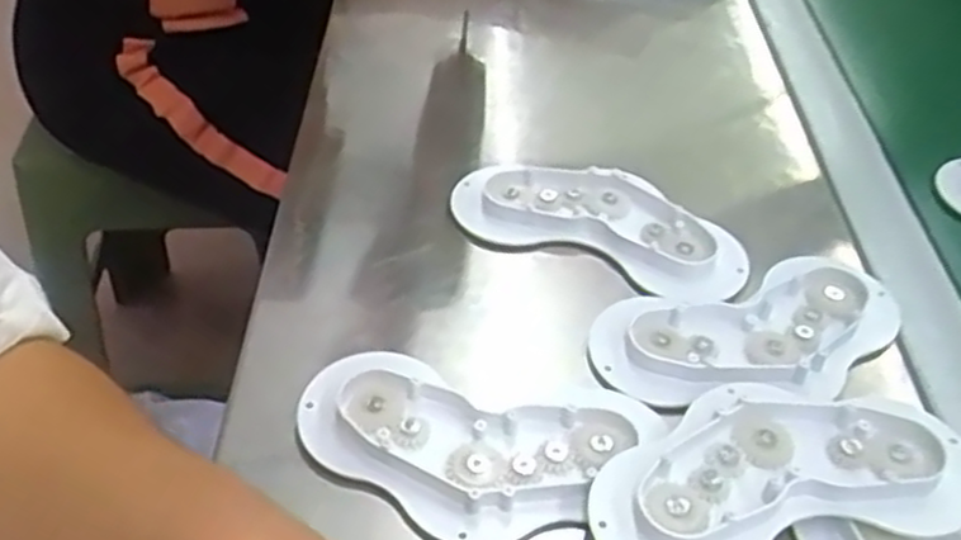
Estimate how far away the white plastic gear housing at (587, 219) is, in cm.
46.3
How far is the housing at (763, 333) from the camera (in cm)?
41.3
